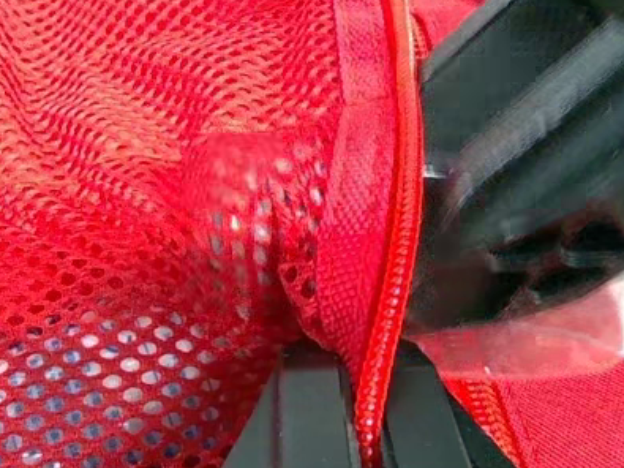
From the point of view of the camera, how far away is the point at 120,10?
0.452 ft

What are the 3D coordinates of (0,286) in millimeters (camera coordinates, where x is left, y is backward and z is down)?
(54, -105, 9)

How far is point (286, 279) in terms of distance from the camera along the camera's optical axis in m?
0.09

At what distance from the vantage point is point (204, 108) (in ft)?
0.36

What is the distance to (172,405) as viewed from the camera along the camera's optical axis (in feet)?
0.30

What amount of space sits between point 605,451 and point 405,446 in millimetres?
57

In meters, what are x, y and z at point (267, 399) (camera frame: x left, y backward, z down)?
(0.005, -0.068, 0.018)

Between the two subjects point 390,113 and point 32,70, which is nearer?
point 390,113

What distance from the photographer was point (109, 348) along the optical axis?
98 mm

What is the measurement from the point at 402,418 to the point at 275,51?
69mm

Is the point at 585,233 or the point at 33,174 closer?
the point at 585,233

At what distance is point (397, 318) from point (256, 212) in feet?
0.09

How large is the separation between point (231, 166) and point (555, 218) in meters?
0.04

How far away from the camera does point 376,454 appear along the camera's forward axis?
0.213 feet

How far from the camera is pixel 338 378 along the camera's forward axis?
69mm

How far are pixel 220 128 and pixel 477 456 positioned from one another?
6.6cm

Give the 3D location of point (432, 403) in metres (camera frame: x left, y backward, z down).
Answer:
(-0.013, -0.066, 0.018)

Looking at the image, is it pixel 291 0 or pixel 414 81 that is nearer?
pixel 414 81

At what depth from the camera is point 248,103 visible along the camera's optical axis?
0.10 m

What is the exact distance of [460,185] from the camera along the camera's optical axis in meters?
0.07
